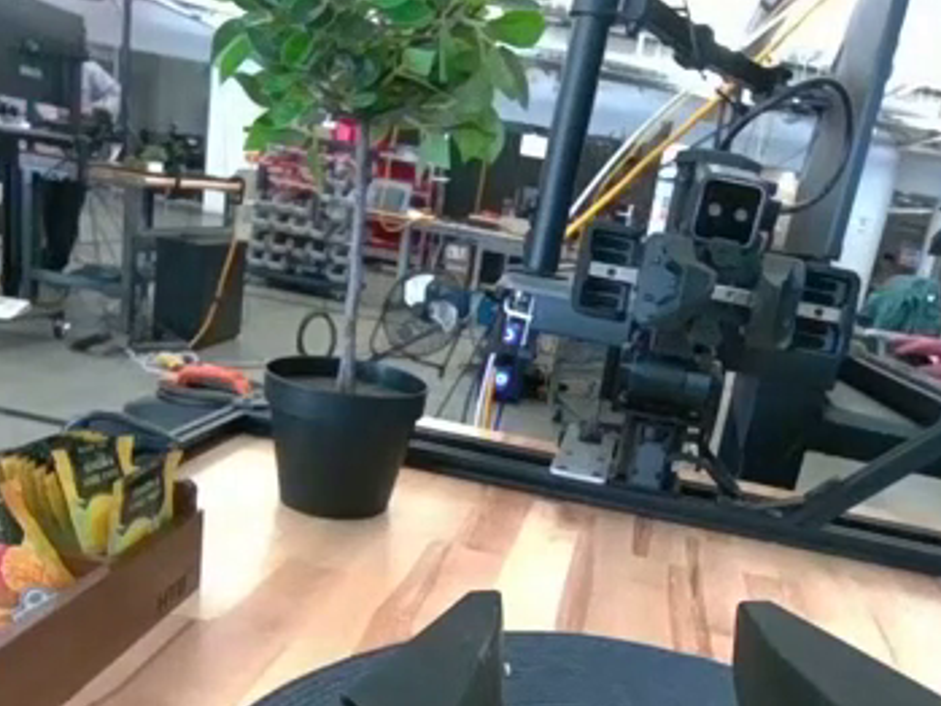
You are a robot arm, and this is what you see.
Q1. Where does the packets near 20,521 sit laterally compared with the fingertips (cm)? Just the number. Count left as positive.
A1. 23.8

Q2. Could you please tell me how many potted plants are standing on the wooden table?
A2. There is one potted plant on the wooden table.

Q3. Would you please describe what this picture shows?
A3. The picture shows a wooden tabletop in a busy workshop, with a leafy plant in a black pot, a brown box of colourful packets, a round dark surface between the gripper's fingers, and a black robotic arm mounted on a frame behind the table.

